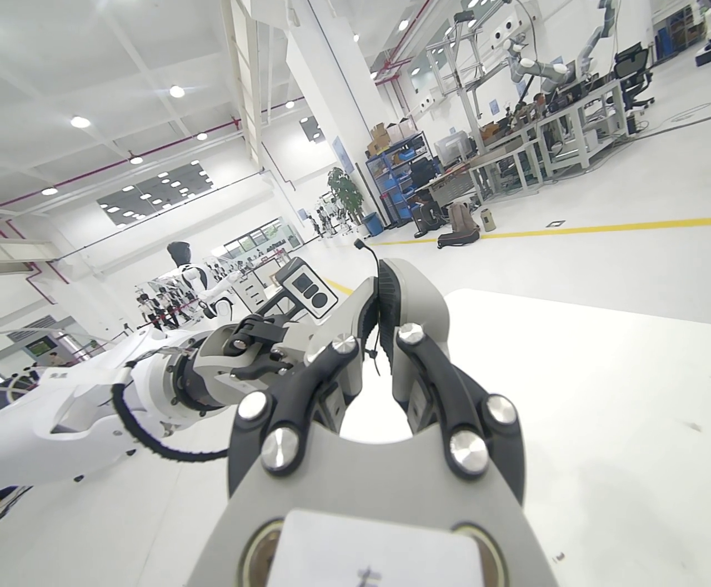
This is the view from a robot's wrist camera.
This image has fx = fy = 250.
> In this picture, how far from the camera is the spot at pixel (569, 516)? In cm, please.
Somewhere near 26.1 centimeters.
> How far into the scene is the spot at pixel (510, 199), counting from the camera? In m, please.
The depth is 3.632 meters.
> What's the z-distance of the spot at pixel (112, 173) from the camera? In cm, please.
Close to 589.5 centimeters.
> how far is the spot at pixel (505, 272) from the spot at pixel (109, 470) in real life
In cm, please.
The distance is about 396.9 centimeters.
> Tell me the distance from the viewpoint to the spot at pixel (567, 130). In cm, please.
I'd say 349.3 centimeters.
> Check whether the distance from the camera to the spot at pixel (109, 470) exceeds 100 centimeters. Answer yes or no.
yes
